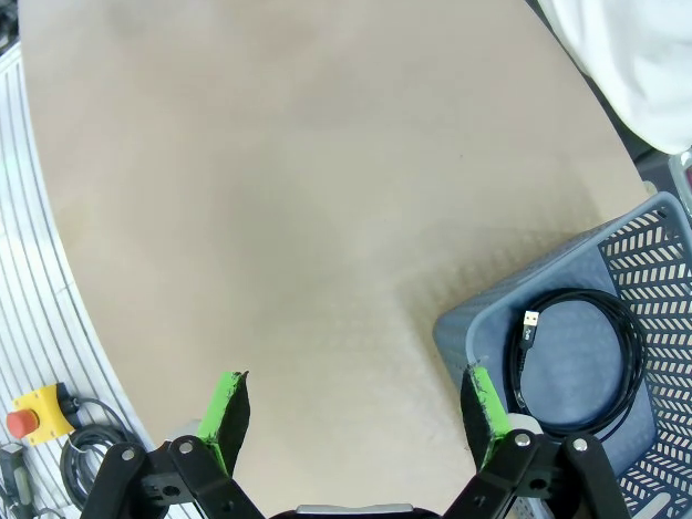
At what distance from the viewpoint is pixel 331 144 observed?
1.183 feet

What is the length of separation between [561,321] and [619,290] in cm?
7.8

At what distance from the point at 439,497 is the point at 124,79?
1.774 feet

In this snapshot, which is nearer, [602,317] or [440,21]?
[602,317]

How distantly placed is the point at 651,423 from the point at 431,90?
1.485 ft

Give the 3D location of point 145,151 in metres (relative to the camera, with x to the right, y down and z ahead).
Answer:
(-0.198, -0.108, 0.354)

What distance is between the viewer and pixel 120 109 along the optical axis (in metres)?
0.36

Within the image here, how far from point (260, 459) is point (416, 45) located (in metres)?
0.44

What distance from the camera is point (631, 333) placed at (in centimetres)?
33.9

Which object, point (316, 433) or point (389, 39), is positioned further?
point (389, 39)

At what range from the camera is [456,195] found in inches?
14.20

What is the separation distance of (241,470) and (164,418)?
8.8cm

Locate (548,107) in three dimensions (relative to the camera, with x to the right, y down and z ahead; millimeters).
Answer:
(218, -164, 374)

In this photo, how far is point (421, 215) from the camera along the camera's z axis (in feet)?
1.17

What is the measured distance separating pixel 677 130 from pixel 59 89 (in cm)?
71.7

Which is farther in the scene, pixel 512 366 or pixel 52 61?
pixel 52 61

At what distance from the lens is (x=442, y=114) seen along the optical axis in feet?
1.21

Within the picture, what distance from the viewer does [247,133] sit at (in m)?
0.36

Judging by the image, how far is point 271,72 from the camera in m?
0.37

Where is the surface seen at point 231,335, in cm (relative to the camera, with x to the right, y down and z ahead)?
(-10.1, 6.7, 34.2)

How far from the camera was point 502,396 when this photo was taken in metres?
0.34
